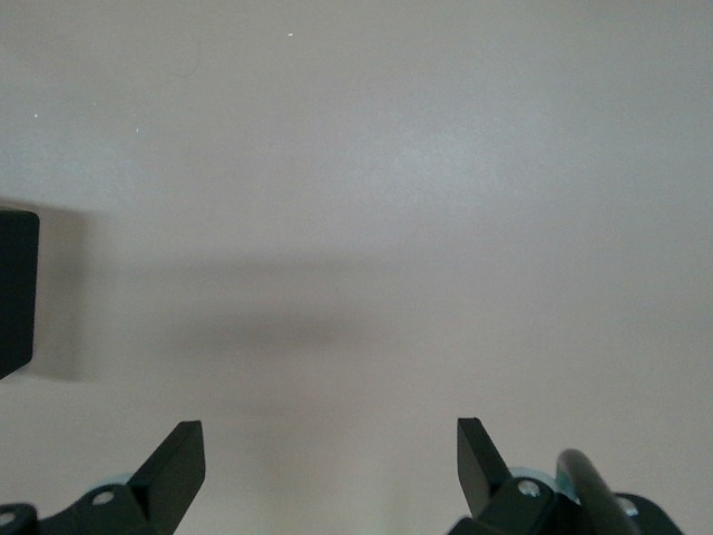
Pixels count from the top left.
From where the picture was taken, the spot at x=126, y=135 is about 0.584 m away.
The range from the camera to the spot at x=306, y=301 is 0.611 m.
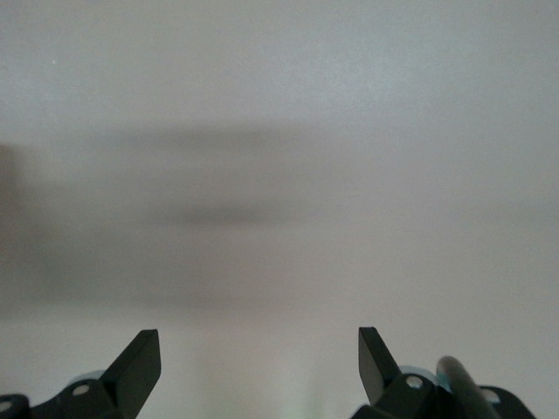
From where the picture was taken, the spot at x=162, y=96 is about 0.449 m away.
The range from the camera to the spot at x=251, y=404 is 0.606 m.
